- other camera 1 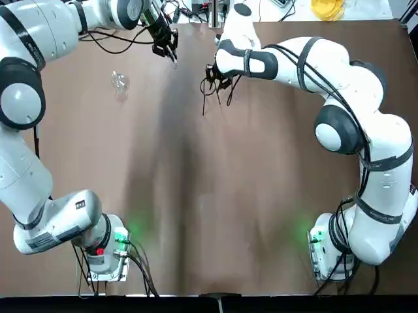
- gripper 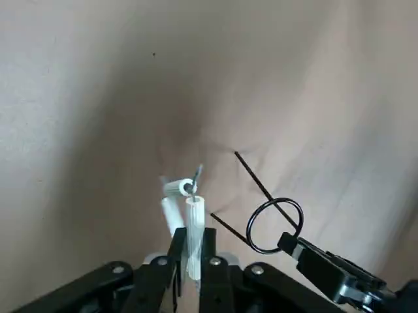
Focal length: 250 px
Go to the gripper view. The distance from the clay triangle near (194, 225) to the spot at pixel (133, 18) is 0.29 metres.
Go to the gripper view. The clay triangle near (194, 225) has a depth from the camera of 0.15 metres.
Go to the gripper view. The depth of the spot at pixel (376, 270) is 0.64 metres.
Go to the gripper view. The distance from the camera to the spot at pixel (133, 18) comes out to 0.31 metres.
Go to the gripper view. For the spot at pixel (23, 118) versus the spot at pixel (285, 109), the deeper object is the spot at pixel (285, 109).
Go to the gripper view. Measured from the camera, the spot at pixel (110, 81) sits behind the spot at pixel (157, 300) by 0.25 metres.
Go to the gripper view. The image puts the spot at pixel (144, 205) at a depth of 0.40 metres.
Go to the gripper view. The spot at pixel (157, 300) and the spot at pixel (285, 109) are 0.39 metres apart.
